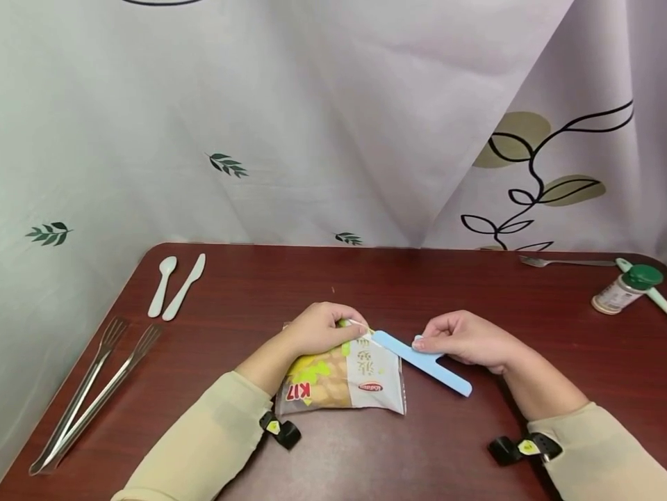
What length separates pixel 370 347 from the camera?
48.4 cm

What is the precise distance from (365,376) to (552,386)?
214 millimetres

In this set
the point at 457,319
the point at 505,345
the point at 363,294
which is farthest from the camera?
the point at 363,294

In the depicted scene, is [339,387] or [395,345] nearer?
[339,387]

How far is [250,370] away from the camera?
41.7 cm

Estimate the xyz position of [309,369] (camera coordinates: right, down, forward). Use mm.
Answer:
(-35, 190, 457)

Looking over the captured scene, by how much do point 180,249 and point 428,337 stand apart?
1.725 feet

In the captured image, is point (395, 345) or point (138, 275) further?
point (138, 275)

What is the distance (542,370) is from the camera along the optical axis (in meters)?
0.403

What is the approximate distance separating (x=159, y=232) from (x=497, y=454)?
694mm

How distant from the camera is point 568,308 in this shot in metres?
0.560

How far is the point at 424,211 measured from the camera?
441 millimetres

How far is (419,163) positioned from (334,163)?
0.154 m

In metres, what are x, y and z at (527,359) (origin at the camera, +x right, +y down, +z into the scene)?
(0.238, 0.149, 0.417)

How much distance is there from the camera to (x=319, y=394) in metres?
0.440

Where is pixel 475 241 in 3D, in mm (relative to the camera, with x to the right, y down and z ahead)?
(270, -18, 639)

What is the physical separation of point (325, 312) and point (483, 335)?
0.216m

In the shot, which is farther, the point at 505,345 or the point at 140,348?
the point at 140,348

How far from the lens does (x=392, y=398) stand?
43.0 centimetres

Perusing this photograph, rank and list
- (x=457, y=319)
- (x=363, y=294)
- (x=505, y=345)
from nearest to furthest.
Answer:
1. (x=505, y=345)
2. (x=457, y=319)
3. (x=363, y=294)

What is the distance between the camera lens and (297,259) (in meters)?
0.656

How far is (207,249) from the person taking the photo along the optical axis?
67.3 cm

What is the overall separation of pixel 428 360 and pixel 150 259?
22.41 inches
